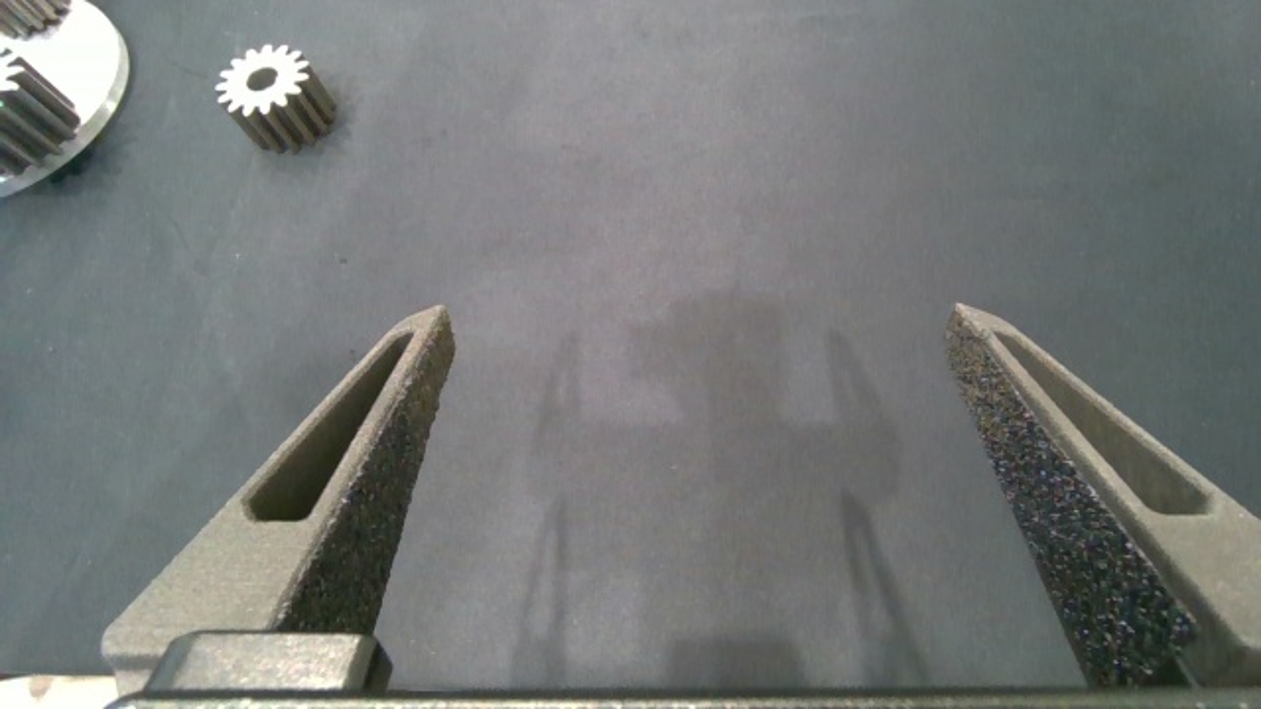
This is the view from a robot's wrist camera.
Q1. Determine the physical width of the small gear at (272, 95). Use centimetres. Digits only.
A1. 4

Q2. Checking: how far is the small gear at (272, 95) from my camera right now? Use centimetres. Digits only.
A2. 28

